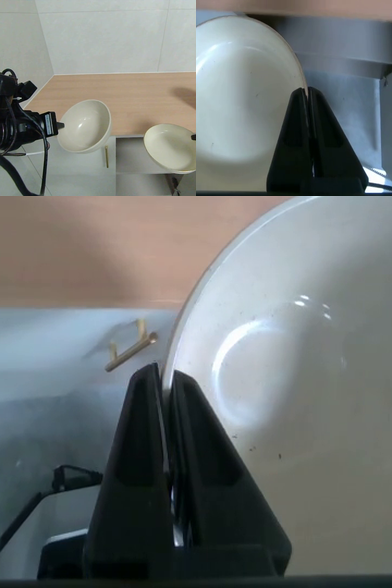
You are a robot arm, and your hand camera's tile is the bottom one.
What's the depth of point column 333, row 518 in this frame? ~18.0 centimetres
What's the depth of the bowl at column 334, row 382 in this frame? ~19.8 centimetres
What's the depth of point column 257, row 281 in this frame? ~16.4 centimetres
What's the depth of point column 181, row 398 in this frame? ~10.7 centimetres
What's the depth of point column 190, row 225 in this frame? ~30.2 centimetres
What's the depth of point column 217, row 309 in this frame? ~16.0 centimetres
